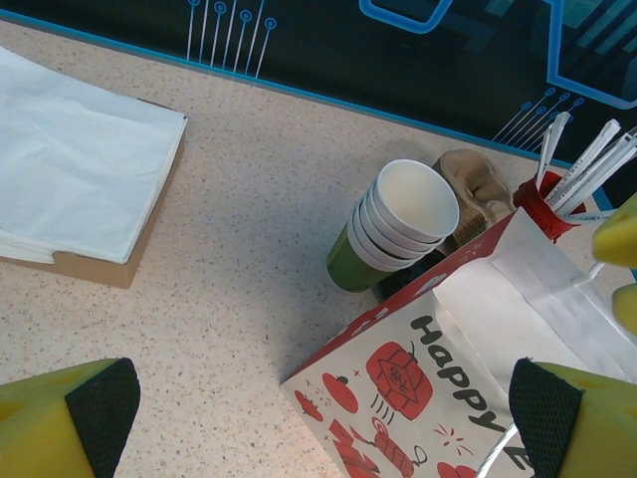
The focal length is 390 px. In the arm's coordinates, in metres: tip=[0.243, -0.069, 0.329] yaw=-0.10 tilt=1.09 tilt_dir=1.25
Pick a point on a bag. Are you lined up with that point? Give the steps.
Bag: pixel (401, 397)
Spot straight below the gripper: (190, 458)
Gap right in the image ≈ 0.106 m
Gap up in the image ≈ 0.027 m
Image right, in the arm's axes = (cos(yaw), sin(yaw)) = (cos(-0.10), sin(-0.10)) = (0.995, -0.100)
Image up, in the arm's axes = (-sin(yaw), cos(yaw)) = (0.100, 0.995)
Move = gap right · image right + gap up · image up = 0.106 · (0.995, -0.100) + 0.027 · (0.100, 0.995) = (0.108, 0.016) m
New position = tip + move = (0.243, -0.069) + (0.108, 0.016) = (0.351, -0.053) m
Distance to move = √(0.108² + 0.016²) = 0.109 m
Lined up (within 0.02 m)? 0.109 ≥ 0.02, so no
